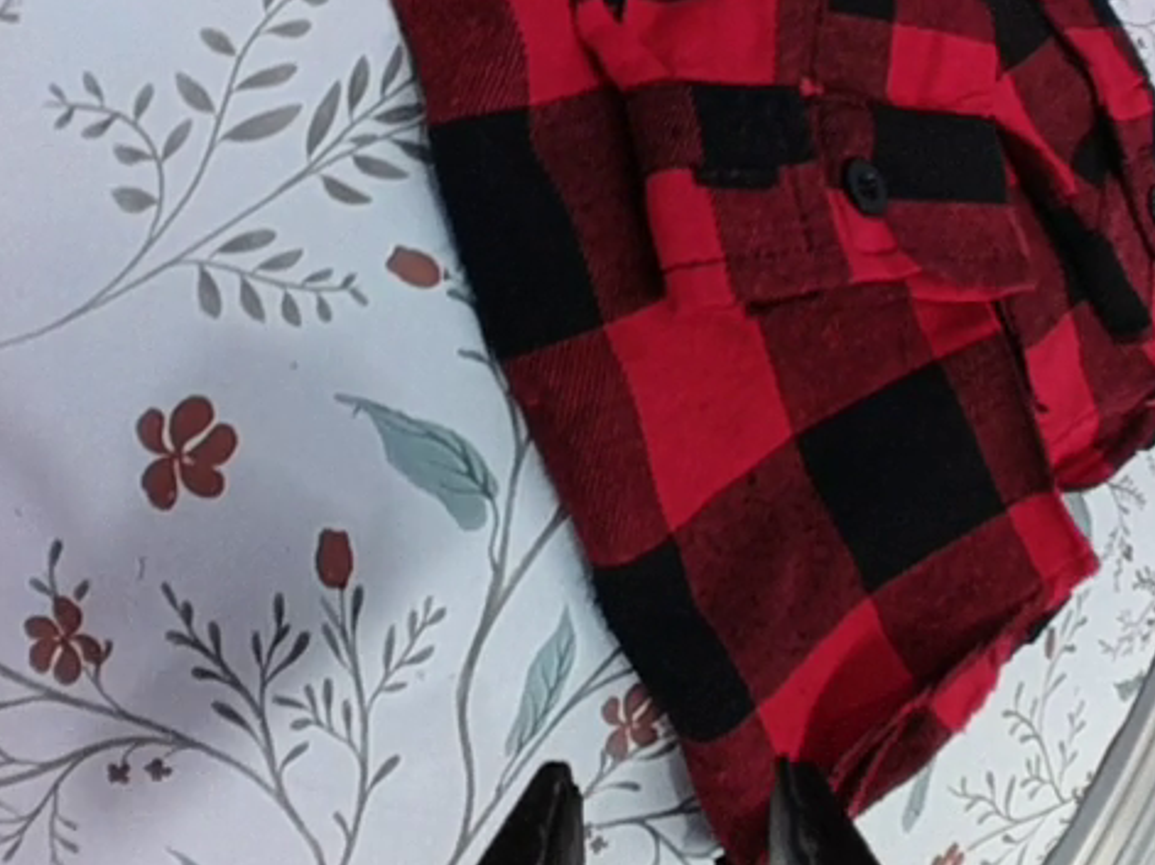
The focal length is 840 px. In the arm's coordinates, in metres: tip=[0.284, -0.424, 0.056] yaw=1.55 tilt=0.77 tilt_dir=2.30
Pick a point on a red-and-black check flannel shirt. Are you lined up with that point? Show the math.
Red-and-black check flannel shirt: at (815, 207)
Going straight down, the gripper lands at: (499, 678)
Offset right in the picture ≈ 0.051 m
Offset up in the picture ≈ 0.084 m
Picture right, in the arm's axes = (cos(yaw), sin(yaw)) = (cos(1.55), sin(1.55)) = (0.021, 1.000)
Picture up, in the arm's axes = (-sin(yaw), cos(yaw)) = (-1.000, 0.021)
Move = offset right · picture right + offset up · picture up = 0.051 · (0.021, 1.000) + 0.084 · (-1.000, 0.021) = (-0.083, 0.053) m
Target = tip + move = (0.284, -0.424) + (-0.083, 0.053) = (0.201, -0.371) m
Length of the move = √((-0.083)² + 0.053²) = 0.098 m
Lined up (within 0.02 m)? 0.098 ≥ 0.02, so no
